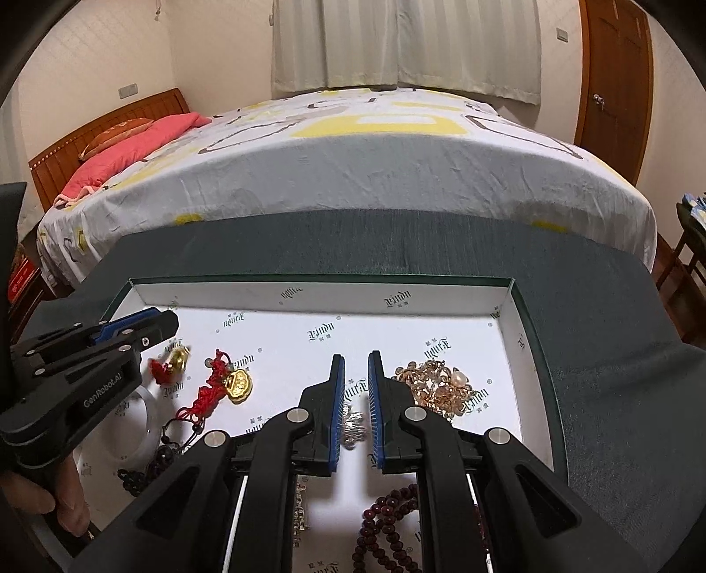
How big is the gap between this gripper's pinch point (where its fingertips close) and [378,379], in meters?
0.032

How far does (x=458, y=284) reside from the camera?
163 millimetres

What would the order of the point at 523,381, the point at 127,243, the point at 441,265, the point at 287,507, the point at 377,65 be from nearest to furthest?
the point at 287,507 < the point at 523,381 < the point at 441,265 < the point at 127,243 < the point at 377,65

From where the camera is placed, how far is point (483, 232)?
282 mm

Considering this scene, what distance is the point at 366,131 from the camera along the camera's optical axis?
0.307m

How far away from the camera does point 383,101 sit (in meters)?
0.702

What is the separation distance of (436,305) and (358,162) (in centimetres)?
22.9

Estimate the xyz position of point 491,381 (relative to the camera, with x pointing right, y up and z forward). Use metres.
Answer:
(0.082, -0.052, 0.144)

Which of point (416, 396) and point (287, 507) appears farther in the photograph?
point (416, 396)

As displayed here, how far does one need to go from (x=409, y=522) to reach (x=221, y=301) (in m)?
0.198

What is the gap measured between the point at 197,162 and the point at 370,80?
136.0 centimetres

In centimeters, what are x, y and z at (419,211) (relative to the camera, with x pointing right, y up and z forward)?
(7.7, 10.3, 31.5)

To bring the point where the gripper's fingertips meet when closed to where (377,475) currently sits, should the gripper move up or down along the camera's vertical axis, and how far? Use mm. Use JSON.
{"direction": "down", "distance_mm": 55}

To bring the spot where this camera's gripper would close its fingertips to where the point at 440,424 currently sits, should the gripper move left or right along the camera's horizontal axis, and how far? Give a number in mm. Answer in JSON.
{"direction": "right", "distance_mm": 23}

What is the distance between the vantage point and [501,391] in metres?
0.139

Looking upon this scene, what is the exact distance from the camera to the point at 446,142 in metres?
0.280

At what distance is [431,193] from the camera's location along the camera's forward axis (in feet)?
1.031

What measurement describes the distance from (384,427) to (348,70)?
68.41 inches

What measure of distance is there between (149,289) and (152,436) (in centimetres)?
14.1

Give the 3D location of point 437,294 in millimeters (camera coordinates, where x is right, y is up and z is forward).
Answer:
(52, 1, 169)

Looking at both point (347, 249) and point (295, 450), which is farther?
point (347, 249)

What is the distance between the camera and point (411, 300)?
0.574 feet

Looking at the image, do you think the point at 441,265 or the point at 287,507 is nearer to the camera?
the point at 287,507

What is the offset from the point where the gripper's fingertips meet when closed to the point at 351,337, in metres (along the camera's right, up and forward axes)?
(-0.004, 0.009, 0.047)

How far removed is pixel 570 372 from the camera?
140 millimetres

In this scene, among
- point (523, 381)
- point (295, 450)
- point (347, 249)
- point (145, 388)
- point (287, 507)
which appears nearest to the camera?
point (287, 507)

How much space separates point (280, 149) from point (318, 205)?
9.9cm
